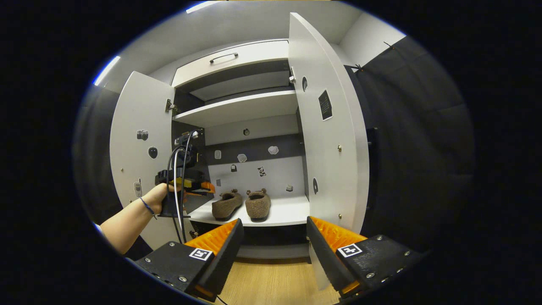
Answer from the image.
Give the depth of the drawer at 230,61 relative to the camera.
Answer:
around 37.8 cm
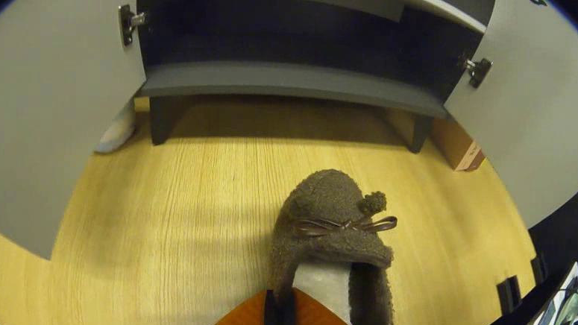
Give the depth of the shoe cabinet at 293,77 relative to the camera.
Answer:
around 30.1 cm
